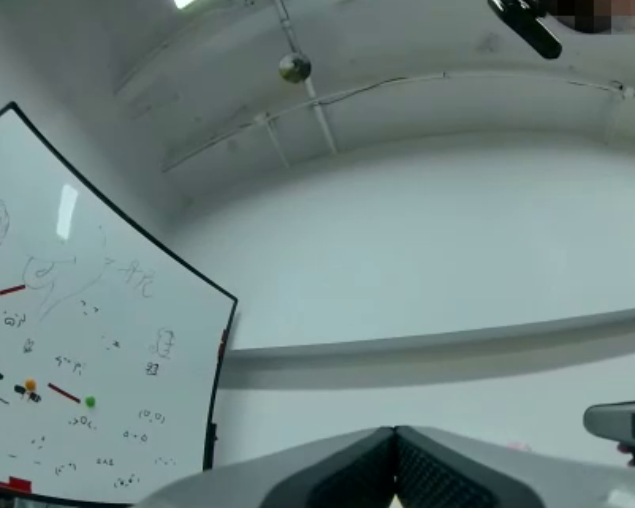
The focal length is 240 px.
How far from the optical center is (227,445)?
2.960ft

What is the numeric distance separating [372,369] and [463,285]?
49.5 centimetres

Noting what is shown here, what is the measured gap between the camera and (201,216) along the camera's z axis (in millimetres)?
2161

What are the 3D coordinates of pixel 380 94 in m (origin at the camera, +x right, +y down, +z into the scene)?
(0.366, -1.113, 1.503)

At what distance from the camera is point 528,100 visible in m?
1.172

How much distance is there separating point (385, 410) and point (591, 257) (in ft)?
3.559

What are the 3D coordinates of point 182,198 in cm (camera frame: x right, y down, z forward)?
(-140.4, -59.9, 249.9)

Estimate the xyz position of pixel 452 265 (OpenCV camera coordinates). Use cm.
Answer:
(52.8, 2.9, 84.6)

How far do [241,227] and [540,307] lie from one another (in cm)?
174.1

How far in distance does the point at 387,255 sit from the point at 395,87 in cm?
123.6

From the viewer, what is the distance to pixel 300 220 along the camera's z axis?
1.452 meters

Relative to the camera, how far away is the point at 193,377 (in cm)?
81.8

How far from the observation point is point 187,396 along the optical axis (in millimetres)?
764

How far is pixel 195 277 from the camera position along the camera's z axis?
0.984 m

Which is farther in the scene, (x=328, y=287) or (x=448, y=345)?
(x=328, y=287)

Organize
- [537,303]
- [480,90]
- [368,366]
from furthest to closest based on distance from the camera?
[480,90] > [368,366] > [537,303]

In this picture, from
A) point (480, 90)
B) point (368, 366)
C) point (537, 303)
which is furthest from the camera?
point (480, 90)

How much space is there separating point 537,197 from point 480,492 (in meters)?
1.400

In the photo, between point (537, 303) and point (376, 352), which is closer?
point (537, 303)

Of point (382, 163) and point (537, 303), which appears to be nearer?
point (537, 303)

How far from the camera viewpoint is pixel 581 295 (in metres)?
0.518

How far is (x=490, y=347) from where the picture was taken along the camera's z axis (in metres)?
0.701

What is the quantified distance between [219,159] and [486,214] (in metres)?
2.145
